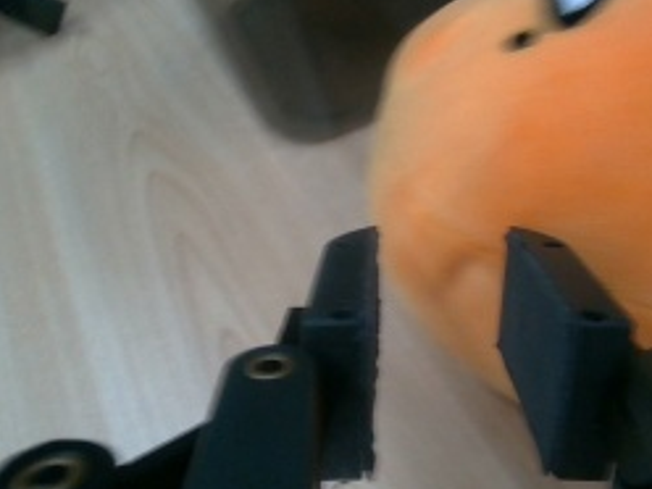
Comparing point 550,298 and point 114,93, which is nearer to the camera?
point 550,298

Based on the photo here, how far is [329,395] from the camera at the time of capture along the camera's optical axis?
7.8cm

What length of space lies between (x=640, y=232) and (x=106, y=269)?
0.198 metres

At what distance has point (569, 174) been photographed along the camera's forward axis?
0.288 feet

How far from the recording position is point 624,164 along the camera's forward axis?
0.095 meters

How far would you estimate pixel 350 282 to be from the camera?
87mm

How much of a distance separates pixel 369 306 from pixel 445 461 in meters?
0.102

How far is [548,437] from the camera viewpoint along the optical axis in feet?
0.253

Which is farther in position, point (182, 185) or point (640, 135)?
point (182, 185)

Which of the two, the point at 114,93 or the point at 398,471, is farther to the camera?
the point at 114,93

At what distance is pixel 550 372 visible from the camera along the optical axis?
0.076 meters

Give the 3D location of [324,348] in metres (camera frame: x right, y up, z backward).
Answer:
(0.000, -0.014, -0.076)

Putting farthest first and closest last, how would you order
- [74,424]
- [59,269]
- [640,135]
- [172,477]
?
[59,269] > [74,424] > [640,135] > [172,477]

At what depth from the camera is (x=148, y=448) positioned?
18.7 centimetres

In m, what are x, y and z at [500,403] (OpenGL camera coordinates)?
(0.053, -0.048, -0.168)

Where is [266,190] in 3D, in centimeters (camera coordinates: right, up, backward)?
(-2.3, 2.2, -23.5)

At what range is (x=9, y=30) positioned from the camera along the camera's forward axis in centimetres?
34.2

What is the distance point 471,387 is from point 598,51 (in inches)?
4.15

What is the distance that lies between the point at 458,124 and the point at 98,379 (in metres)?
0.154

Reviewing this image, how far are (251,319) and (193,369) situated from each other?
0.083 ft

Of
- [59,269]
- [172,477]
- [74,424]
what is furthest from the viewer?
[59,269]

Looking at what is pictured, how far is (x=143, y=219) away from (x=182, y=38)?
0.374 ft

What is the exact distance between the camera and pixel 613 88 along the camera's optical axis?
104 millimetres
